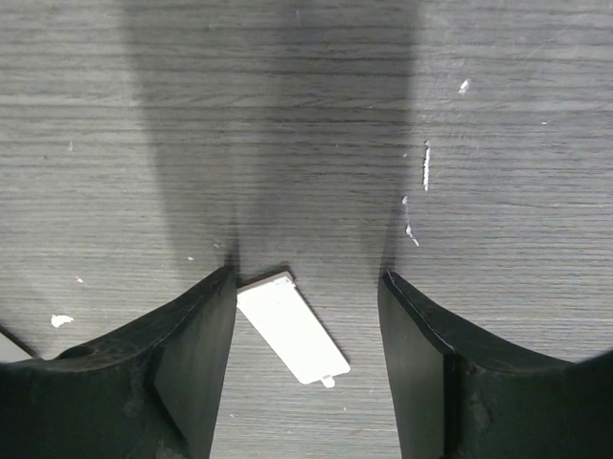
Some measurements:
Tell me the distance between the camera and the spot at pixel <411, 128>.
approx. 118mm
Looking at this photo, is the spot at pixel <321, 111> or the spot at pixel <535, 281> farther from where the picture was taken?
the spot at pixel <535, 281>
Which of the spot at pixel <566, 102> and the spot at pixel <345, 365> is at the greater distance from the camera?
the spot at pixel <345, 365>
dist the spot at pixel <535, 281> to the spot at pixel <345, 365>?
approx. 85mm
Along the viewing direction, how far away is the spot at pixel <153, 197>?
approx. 134mm
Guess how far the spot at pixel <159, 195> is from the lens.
approx. 133mm
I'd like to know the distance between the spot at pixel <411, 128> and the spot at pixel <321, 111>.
approx. 26mm
